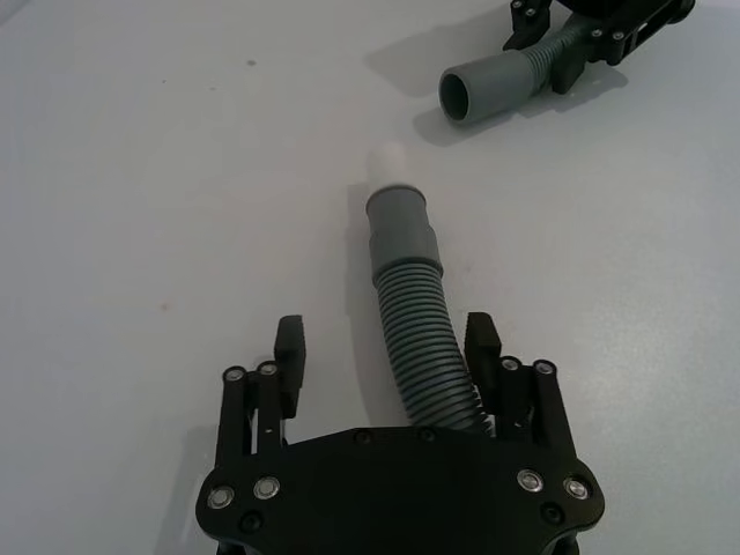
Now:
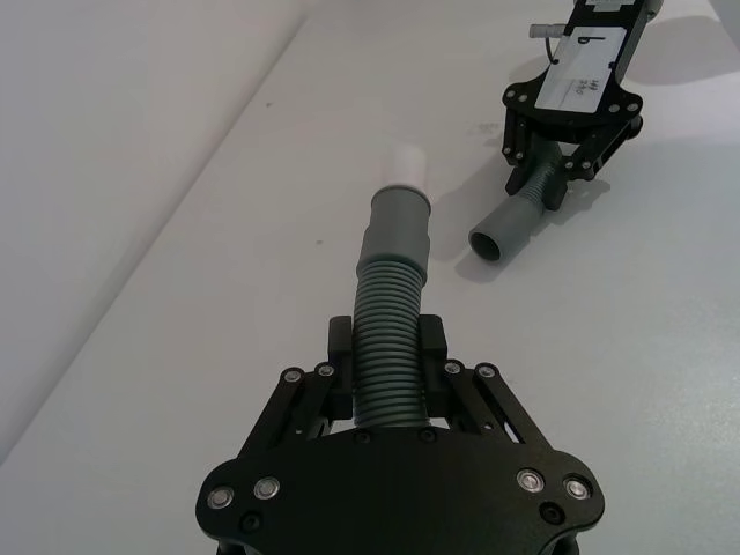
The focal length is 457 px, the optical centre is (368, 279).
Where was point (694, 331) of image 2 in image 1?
[695, 255]
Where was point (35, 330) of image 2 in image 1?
out of view
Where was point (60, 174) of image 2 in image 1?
out of view
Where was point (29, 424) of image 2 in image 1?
out of view
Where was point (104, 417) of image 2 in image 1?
out of view
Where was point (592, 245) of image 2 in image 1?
[595, 141]
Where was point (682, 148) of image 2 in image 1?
[707, 63]
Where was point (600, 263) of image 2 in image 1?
[602, 161]
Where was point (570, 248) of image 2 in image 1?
[571, 137]
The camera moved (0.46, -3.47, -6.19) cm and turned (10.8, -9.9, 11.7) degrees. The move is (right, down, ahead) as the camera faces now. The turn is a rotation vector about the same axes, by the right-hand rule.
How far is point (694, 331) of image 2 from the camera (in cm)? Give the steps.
Same point in image 1: (695, 255)
Lens distortion: small
Without the rotation = (695, 255) rotated by (-10.8, 9.9, -11.7) degrees = (824, 259)
Parallax in x = 824 - 694 = 130 px
Pixels from centre = 824 - 368 = 456 px
Depth = (focal length · move right - pixels from centre · move ahead) / parallax = (457 · 0.46 - 456 · (-6.19)) / 130 = (210.22 - (-2822.64)) / 130 = 3032.86 / 130 = 23.3 cm
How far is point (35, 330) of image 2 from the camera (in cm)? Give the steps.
Same point in image 1: out of view, so can't triangulate
Estimated depth ≈ 27.6 cm
